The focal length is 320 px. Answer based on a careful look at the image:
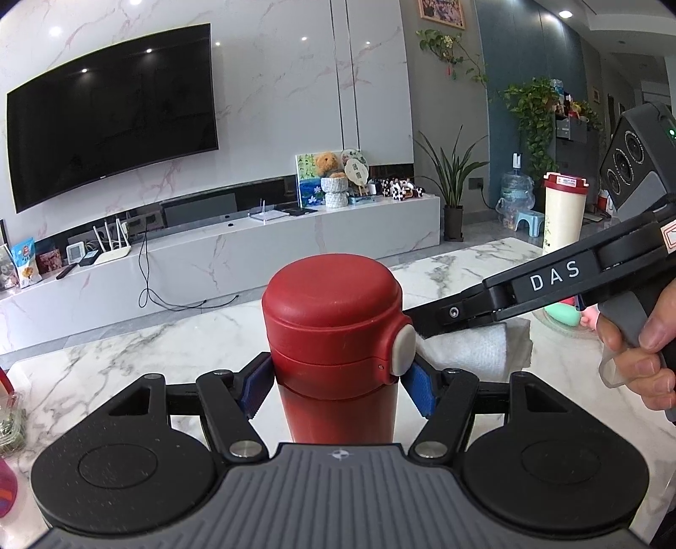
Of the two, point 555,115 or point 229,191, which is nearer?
point 229,191

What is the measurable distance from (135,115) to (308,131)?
942 millimetres

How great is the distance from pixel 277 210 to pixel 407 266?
1.238m

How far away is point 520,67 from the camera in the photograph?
6.452 feet

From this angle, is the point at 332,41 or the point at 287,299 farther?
the point at 332,41

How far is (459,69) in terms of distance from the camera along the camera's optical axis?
1808 millimetres

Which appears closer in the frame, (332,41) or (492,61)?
(332,41)

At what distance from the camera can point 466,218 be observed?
2291 mm

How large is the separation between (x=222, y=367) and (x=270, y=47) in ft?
5.565

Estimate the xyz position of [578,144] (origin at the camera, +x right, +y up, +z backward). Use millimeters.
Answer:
(2303, 1327, -2168)

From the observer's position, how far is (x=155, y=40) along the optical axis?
100.1cm

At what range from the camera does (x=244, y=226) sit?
1444mm

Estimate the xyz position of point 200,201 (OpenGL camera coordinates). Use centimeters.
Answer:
(-74.4, 43.0, -153.1)

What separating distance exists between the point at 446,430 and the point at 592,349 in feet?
1.276

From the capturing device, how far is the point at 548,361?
0.309 metres

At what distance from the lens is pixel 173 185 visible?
1.423 meters

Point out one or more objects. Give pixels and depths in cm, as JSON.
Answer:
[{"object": "red insulated bottle", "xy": [336, 338], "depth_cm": 10.3}, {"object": "marble table", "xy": [127, 351], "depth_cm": 39.2}, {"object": "cream tumbler", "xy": [564, 216], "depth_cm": 44.8}]

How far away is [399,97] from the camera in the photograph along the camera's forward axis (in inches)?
68.09
